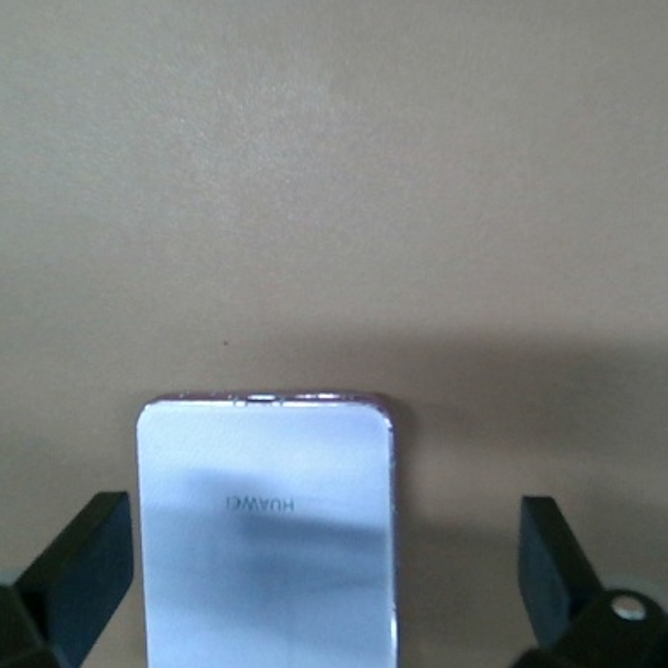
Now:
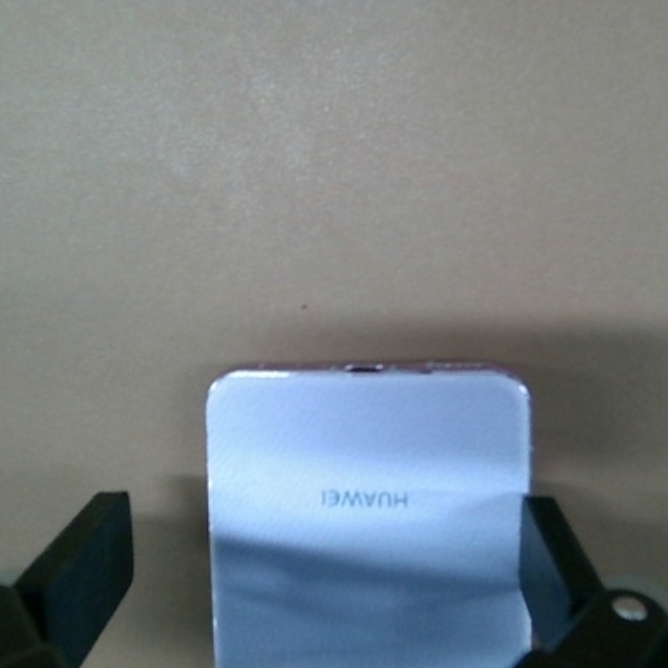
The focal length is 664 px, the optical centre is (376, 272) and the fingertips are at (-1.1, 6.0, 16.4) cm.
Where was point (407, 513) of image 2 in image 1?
[293, 515]
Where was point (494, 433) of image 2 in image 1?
[361, 453]
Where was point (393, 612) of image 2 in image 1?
[284, 595]
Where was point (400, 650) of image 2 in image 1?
[290, 626]
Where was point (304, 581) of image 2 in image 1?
[214, 568]
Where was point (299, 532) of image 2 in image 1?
[209, 529]
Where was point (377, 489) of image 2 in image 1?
[270, 496]
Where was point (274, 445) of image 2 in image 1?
[188, 460]
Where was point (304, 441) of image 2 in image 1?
[212, 457]
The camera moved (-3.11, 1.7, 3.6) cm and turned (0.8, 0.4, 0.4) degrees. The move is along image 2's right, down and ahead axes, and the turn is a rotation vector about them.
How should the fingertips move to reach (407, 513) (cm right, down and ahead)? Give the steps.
Match in image 1: (293, 515)
Lens distortion: small
Corrected for the turn = (293, 515) rotated by (-0.8, -0.4, -0.4) degrees = (290, 526)
Disparity in x = 290 - 407 = -117 px
Pixels from centre = 290 - 376 = -86 px
Depth = (focal length × move right - pixels from centre × move ahead) / disparity = (664 × (-3.11) - (-86) × 3.6) / (-117) = (-2065.04 - (-309.6)) / (-117) = -1755.44 / (-117) = 15.0 cm
Right of the camera = (x - centre x) × depth / focal length = (407 - 376) × 15.0 / 664 = 0.7 cm
Down from the camera = (y - centre y) × depth / focal length = (513 - 272) × 15.0 / 664 = 5.4 cm
Offset = (right, down, depth) - fingertips = (0.7, 5.4, 15.0) - (-1.1, 6.0, 16.4) = (1.8, -0.6, -1.4) cm
If I closed now, would that point be between the fingertips? yes
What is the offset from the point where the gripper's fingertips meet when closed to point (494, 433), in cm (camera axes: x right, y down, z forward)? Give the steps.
Match in image 1: (361, 453)
Lens distortion: small
Corrected for the turn = (361, 453) rotated by (-0.8, -0.4, -0.4) degrees = (358, 463)
Disparity in x = 358 - 494 = -136 px
Pixels from centre = 358 - 376 = -18 px
Depth = (focal length × move right - pixels from centre × move ahead) / disparity = (664 × (-3.11) - (-18) × 3.6) / (-136) = (-2065.04 - (-64.8)) / (-136) = -2000.24 / (-136) = 14.7 cm
Right of the camera = (x - centre x) × depth / focal length = (494 - 376) × 14.7 / 664 = 2.6 cm
Down from the camera = (y - centre y) × depth / focal length = (433 - 272) × 14.7 / 664 = 3.6 cm
Offset = (right, down, depth) - fingertips = (2.6, 3.6, 14.7) - (-1.1, 6.0, 16.4) = (3.7, -2.4, -1.7) cm
If I closed now, would that point be between the fingertips? no
